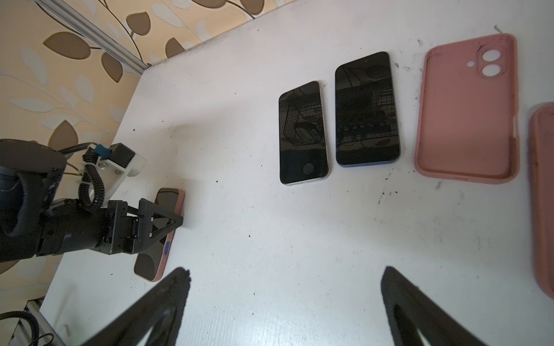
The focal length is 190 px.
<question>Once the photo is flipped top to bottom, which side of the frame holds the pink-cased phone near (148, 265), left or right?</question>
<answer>left</answer>
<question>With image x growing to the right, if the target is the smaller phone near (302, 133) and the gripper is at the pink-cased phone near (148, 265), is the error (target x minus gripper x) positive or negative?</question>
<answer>positive</answer>
